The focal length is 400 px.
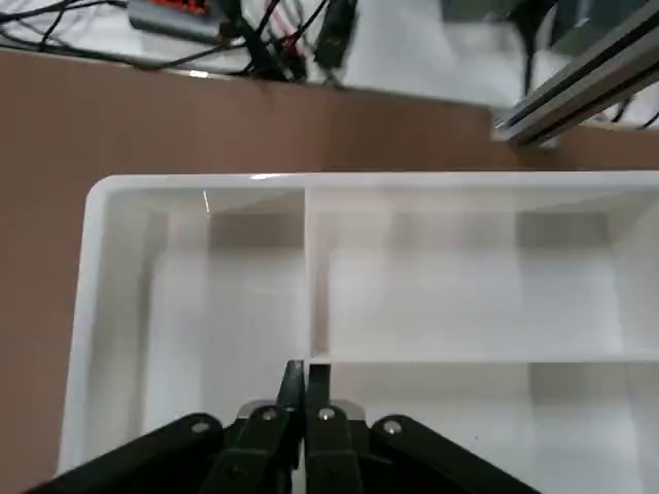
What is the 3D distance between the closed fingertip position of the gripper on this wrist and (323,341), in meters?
0.028

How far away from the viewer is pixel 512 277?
0.611 feet

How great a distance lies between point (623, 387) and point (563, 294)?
0.046 metres

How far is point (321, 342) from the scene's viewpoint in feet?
0.595

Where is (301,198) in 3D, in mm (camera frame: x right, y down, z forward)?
(-13, -23, 170)

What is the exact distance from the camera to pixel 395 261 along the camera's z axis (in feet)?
0.611

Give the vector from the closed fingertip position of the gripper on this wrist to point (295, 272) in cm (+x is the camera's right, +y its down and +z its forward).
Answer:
(-0.9, -4.1, 3.2)

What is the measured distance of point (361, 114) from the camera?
0.441 meters

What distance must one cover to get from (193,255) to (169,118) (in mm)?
296

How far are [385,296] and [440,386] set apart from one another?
0.048m

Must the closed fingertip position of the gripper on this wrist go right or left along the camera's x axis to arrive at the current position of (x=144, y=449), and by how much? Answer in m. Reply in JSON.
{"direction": "left", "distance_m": 0.036}

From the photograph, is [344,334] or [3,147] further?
[3,147]

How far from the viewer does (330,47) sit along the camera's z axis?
445 millimetres

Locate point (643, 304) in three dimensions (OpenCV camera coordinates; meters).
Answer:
(0.133, 0.022, 0.168)

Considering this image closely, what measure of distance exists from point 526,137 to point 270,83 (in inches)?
11.25

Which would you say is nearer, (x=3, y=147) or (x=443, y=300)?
(x=443, y=300)

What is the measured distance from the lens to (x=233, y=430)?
0.343 ft

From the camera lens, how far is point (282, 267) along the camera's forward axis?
0.618ft

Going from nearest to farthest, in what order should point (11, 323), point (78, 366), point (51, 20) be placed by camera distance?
1. point (78, 366)
2. point (11, 323)
3. point (51, 20)

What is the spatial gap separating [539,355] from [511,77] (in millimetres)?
400

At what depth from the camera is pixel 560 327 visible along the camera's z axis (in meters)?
0.182

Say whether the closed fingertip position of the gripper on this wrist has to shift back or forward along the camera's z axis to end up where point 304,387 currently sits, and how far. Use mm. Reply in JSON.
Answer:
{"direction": "back", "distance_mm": 22}

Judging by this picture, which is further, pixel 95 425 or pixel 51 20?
pixel 51 20

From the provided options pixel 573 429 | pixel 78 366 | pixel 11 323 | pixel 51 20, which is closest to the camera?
pixel 78 366

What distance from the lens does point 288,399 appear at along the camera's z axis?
12.1cm

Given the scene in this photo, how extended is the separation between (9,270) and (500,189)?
0.461 m

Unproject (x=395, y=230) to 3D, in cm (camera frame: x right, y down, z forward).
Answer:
(3.0, -1.1, 18.7)
